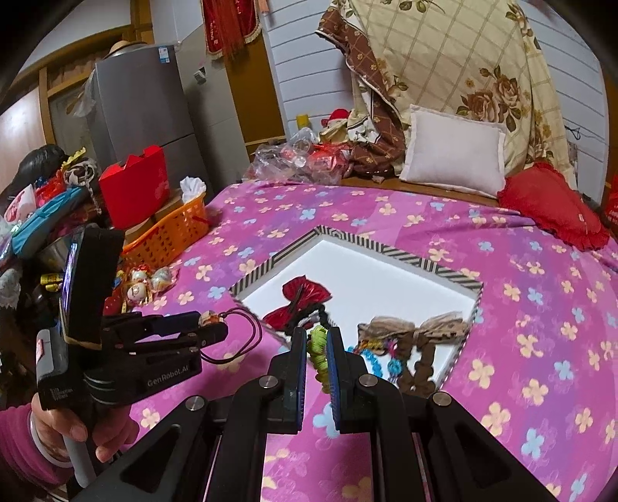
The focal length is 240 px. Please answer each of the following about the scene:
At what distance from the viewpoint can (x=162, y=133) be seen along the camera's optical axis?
996 millimetres

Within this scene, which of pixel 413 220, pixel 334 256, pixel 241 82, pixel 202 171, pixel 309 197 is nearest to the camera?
pixel 334 256

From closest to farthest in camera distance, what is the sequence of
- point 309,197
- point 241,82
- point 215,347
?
point 215,347
point 309,197
point 241,82

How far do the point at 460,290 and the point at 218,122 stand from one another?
1.750 metres

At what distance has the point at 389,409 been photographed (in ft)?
0.204

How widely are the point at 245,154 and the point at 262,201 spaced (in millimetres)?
920

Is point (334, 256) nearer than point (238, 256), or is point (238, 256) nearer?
point (334, 256)

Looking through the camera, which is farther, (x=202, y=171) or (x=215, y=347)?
(x=202, y=171)

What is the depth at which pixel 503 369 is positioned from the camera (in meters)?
0.210

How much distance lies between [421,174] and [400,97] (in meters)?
0.368

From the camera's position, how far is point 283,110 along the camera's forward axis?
1092mm

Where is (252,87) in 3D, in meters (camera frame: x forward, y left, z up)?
(1.038, 0.343, 1.093)

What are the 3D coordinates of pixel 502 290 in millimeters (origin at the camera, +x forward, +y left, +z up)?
(301, -318, -27)

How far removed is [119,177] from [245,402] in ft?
1.960

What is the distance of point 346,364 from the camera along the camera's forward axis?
0.091 m

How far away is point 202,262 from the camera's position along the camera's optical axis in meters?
0.529

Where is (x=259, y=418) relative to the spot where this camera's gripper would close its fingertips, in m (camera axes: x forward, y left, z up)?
(-0.068, 0.017, -0.007)

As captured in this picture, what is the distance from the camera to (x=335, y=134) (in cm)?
92.9

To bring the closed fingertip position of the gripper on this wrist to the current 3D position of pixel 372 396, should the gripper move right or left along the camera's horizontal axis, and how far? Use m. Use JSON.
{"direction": "right", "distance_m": 0.020}

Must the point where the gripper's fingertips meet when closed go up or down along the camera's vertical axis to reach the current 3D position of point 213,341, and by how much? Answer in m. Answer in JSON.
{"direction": "down", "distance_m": 0.023}

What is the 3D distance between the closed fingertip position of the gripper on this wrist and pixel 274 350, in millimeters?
200

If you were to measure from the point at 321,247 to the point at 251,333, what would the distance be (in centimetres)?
22.4

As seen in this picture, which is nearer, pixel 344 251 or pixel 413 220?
pixel 344 251

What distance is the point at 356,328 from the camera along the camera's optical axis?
31.5cm

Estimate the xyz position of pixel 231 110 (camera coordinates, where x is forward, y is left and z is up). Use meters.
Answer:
(1.226, 0.518, 1.078)

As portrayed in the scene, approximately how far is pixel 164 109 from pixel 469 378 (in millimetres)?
1698

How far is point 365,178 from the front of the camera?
0.865m
